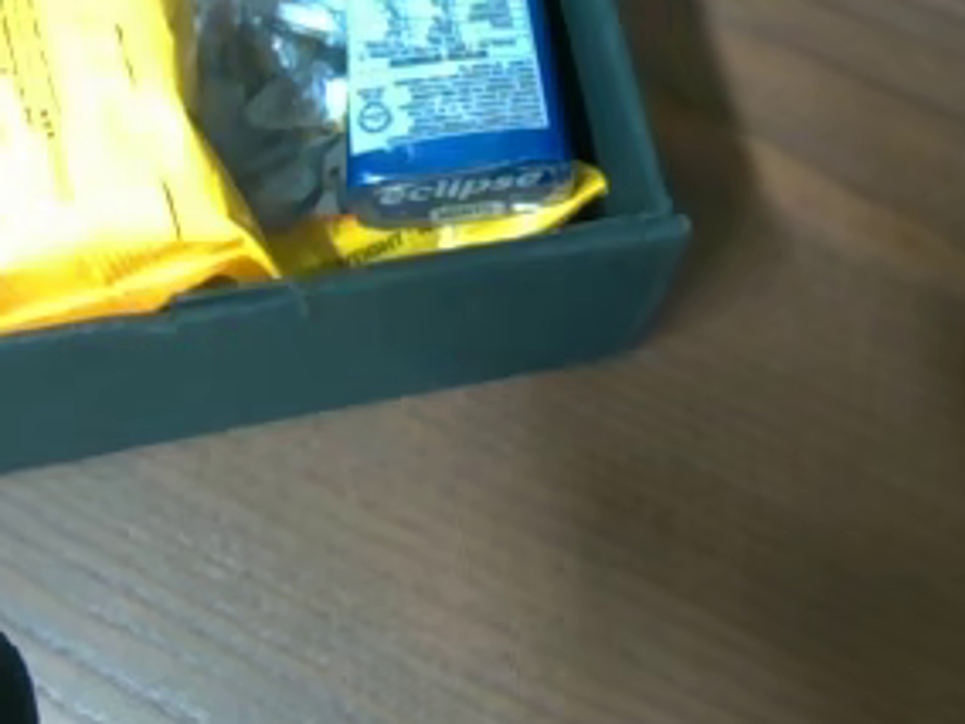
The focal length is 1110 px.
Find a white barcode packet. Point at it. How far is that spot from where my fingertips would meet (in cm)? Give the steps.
Where the fingertips would meet: pixel (551, 709), depth ≈ 9.5 cm
White barcode packet: pixel (453, 120), depth ≈ 18.9 cm
Ahead = object depth - fingertip depth = 18.9 - 9.5 = 9.4 cm
Right of the fingertips ≈ -1.7 cm
Down from the fingertips ≈ -6.6 cm
Straight-line distance = sqrt(ahead^2 + right^2 + down^2) = sqrt(9.4^2 + (-1.7)^2 + (-6.6)^2) = 11.6 cm
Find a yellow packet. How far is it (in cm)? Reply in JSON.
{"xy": [39, 69], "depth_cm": 17.8}
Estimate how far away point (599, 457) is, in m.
0.24
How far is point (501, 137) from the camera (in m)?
0.19
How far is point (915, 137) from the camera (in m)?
0.27
